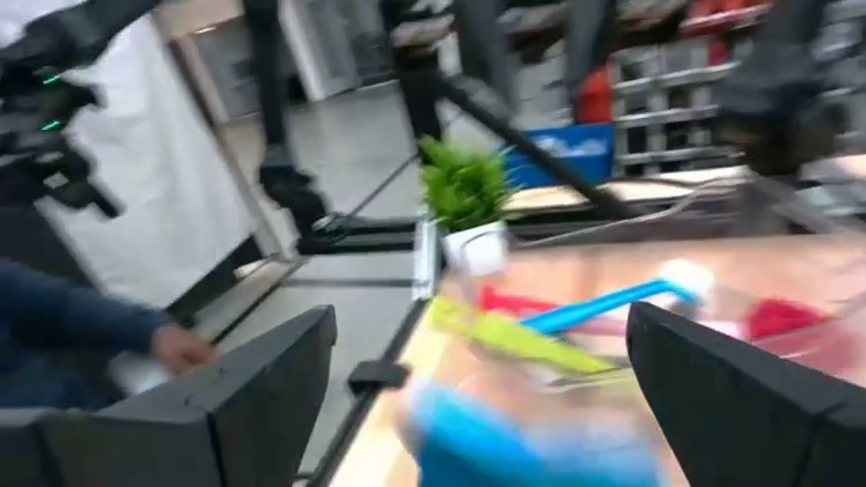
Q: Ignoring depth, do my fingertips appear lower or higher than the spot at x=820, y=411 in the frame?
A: In the frame, the fingertips appear higher than the spot at x=820, y=411.
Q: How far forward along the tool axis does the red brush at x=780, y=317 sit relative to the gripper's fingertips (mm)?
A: Around 154 mm to go.
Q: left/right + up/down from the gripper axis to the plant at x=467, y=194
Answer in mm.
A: To line the gripper up with the plant at x=467, y=194 in its own frame, it should move 23 mm to the right and 56 mm down.
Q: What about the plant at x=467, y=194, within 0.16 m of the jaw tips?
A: no
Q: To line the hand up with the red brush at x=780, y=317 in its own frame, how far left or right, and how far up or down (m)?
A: Shift 0.22 m to the right and 0.09 m down.
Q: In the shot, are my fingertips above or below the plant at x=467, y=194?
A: The fingertips appear below the plant at x=467, y=194 in the shot.
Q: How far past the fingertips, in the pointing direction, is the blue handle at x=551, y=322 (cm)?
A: The blue handle at x=551, y=322: 20 cm.
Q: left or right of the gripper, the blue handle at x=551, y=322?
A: It's right for the blue handle at x=551, y=322.
